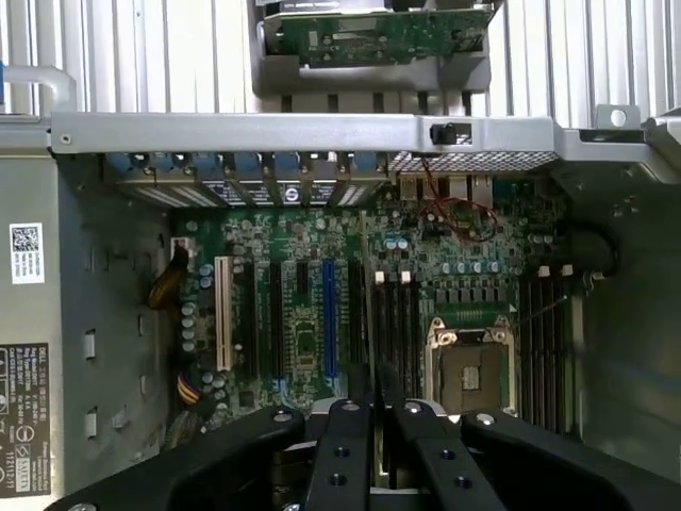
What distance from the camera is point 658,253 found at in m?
0.27

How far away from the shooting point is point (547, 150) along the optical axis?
19.7cm

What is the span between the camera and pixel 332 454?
3.40 inches

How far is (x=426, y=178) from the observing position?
0.33 metres

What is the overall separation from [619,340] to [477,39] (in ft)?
0.82

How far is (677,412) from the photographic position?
259 mm

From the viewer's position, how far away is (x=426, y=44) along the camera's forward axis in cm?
31.5

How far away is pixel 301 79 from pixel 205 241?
0.515ft

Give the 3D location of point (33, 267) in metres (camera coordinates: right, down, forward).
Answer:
(-0.131, 0.003, 0.177)

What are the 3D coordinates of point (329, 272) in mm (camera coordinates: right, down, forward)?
(-8, 9, 331)

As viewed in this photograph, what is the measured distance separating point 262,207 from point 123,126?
0.526ft

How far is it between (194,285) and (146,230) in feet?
0.21

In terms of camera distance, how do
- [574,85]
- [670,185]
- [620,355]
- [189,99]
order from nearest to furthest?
[670,185], [620,355], [189,99], [574,85]

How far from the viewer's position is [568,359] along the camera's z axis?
357mm

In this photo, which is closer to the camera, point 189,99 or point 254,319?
point 254,319

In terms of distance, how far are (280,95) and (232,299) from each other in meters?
0.18

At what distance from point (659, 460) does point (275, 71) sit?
389 millimetres

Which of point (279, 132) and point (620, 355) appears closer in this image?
point (279, 132)

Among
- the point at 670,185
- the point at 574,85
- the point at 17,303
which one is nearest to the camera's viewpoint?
the point at 17,303

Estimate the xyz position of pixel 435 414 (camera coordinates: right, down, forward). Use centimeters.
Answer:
(2.5, 4.1, 11.0)

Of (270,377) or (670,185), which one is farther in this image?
(270,377)

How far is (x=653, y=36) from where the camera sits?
400 millimetres

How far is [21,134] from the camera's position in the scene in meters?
0.17
